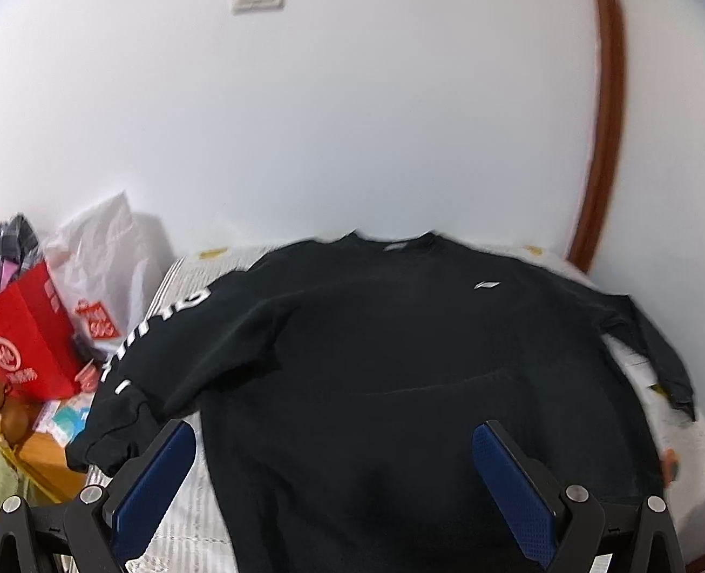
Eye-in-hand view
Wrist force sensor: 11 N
Camera-to-point at (85, 301) range? Use cm.
49.1 cm
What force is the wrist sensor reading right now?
The wrist force sensor reads 11 N.
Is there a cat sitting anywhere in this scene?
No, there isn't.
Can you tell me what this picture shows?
A black long-sleeved top is laid out on a light striped surface against a white wall, with a white plastic bag and a red bag to the left and gripper jaws with blue pads in the foreground.
Could you estimate how far the black sweatshirt at pixel (394, 384) is from the camera? Use cm.
36.3 cm
The white plastic bag at pixel (106, 271) farther than the point at (316, 482) by? Use cm.
25.0 cm
Do you think the point at (598, 472) or the point at (566, 137) is closer to the camera?
the point at (598, 472)
